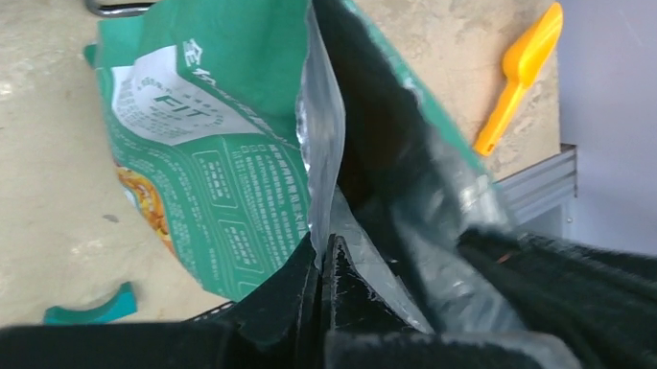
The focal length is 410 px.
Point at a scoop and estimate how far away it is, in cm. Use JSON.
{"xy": [526, 55], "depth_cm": 56.9}
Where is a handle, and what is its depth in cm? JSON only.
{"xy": [512, 95], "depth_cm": 58.4}
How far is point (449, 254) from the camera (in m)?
0.158
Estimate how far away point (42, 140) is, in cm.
36.6
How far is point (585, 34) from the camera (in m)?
0.635
